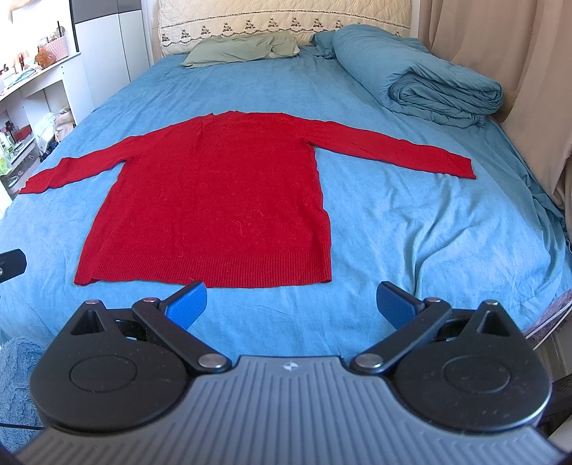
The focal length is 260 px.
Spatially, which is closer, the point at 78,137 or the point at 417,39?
the point at 78,137

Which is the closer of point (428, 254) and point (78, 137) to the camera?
point (428, 254)

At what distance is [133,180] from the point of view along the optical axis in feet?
1.72

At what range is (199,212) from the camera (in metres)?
0.45

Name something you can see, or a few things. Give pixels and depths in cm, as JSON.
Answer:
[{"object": "flat red sweater", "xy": [214, 200], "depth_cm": 47.5}]

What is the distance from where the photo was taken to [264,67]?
1.19 metres

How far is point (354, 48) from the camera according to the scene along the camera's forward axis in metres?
0.96

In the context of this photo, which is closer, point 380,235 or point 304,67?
point 380,235

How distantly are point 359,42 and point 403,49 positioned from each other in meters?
0.28

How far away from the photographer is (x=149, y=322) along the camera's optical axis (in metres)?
0.07

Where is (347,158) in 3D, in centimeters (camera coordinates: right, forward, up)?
(12.7, 58.3, 13.4)

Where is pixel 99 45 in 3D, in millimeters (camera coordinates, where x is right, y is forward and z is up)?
(-1126, 1010, 1013)

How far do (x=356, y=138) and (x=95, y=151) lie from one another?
29.90 inches

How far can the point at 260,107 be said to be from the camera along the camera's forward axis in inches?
31.30

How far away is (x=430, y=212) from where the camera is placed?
0.47 meters

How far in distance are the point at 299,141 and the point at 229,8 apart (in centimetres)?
162.1

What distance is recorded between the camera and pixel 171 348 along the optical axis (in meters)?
0.06

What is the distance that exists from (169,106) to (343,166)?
0.70 metres
